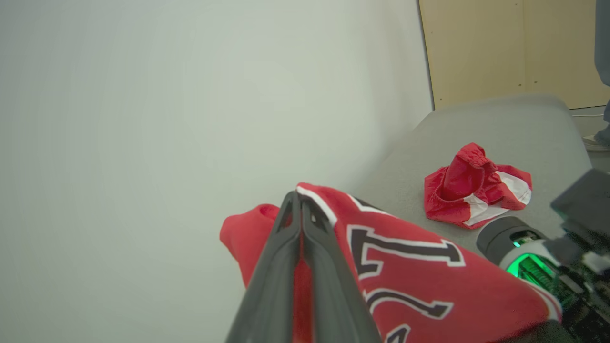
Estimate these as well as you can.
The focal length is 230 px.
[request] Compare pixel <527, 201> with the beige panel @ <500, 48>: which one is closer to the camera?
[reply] pixel <527, 201>
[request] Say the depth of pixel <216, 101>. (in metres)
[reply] 0.688
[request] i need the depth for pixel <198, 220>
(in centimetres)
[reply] 67.1
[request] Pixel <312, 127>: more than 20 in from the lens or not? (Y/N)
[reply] Y
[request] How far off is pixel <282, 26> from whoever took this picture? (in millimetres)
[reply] 836
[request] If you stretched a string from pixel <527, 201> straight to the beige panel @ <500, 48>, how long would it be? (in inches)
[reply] 66.5
